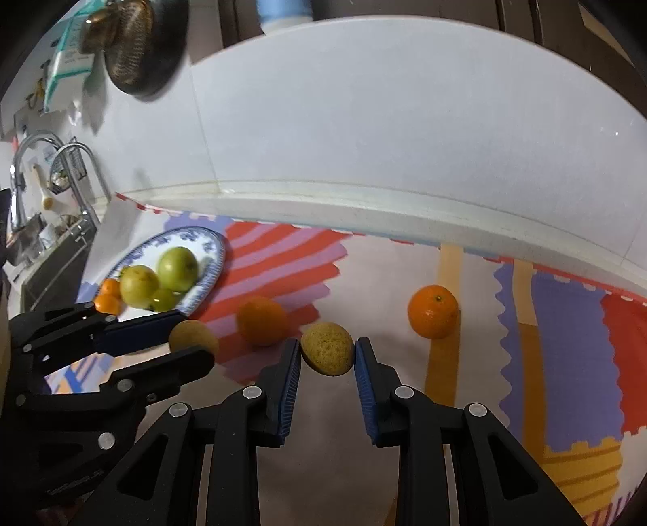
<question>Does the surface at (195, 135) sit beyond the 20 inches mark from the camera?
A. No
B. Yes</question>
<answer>A. No</answer>
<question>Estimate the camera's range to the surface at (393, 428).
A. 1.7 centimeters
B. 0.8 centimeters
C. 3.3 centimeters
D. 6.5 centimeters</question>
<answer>D. 6.5 centimeters</answer>
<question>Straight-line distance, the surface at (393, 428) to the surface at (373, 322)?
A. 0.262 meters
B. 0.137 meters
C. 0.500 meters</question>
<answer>B. 0.137 meters</answer>
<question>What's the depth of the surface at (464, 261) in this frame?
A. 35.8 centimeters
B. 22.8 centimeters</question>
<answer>B. 22.8 centimeters</answer>
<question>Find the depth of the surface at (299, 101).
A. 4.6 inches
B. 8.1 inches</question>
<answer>B. 8.1 inches</answer>
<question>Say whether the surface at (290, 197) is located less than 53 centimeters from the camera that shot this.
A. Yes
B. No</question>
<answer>A. Yes</answer>
